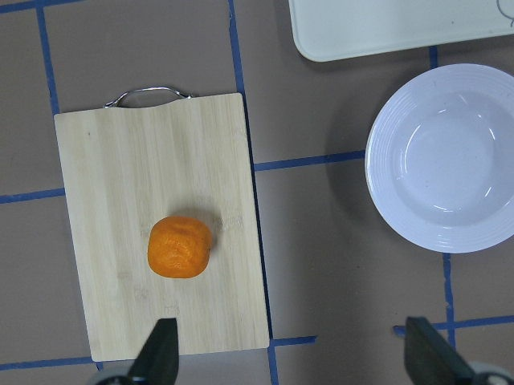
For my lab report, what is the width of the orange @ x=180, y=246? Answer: 70 millimeters wide.
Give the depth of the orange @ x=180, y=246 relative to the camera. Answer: Looks like 414 millimeters.
